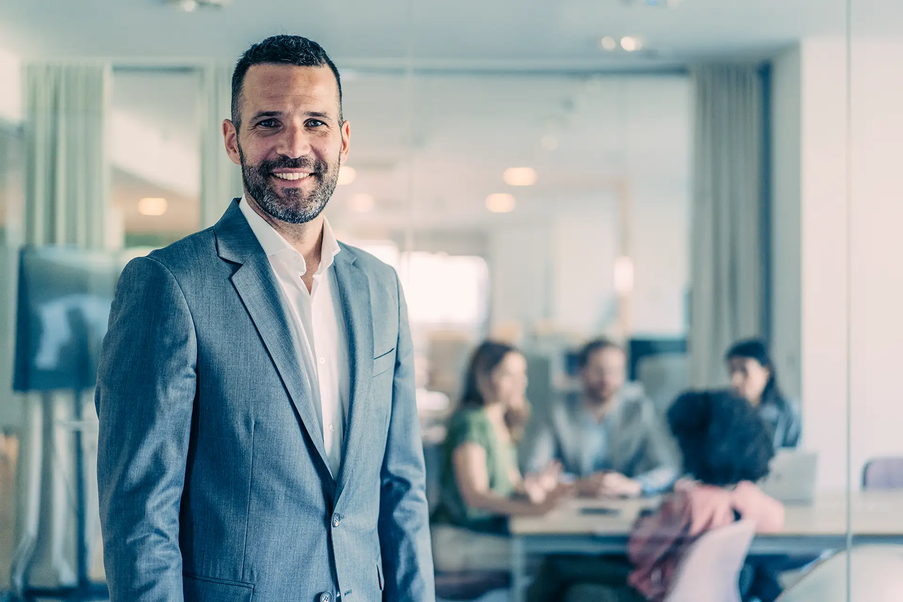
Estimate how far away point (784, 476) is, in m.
2.820
